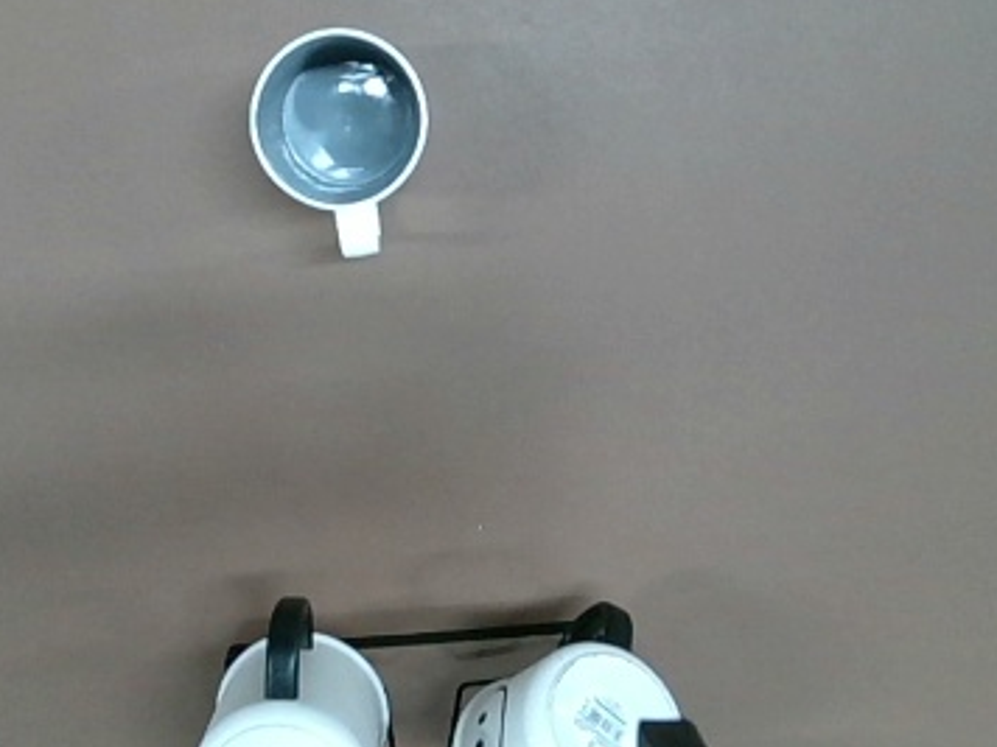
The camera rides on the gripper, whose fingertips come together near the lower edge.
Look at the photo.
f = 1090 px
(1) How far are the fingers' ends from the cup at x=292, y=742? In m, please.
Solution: 0.351
